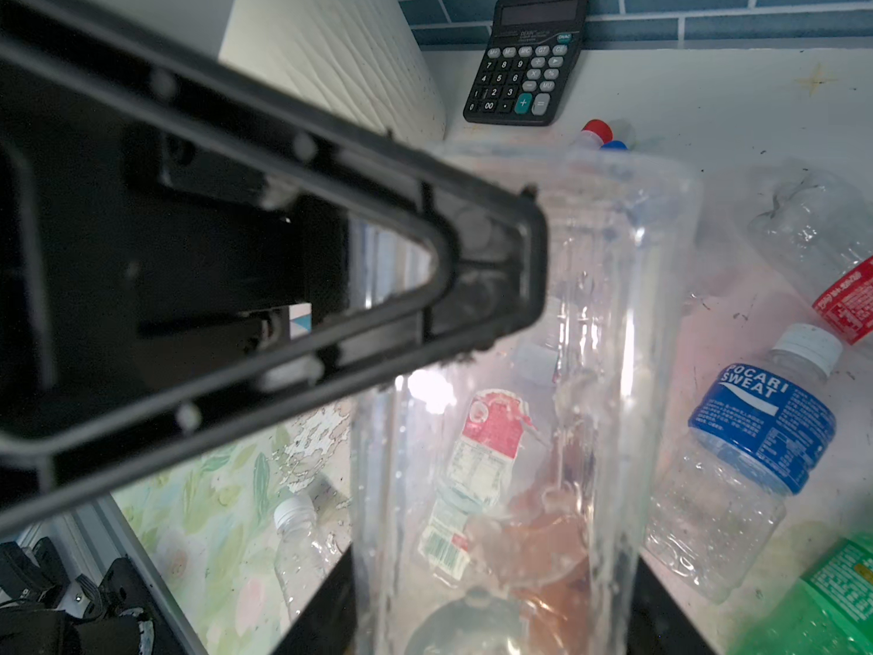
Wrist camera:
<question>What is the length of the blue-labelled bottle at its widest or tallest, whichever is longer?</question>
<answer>0.171 m</answer>
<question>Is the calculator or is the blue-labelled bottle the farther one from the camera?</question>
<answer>the calculator</answer>
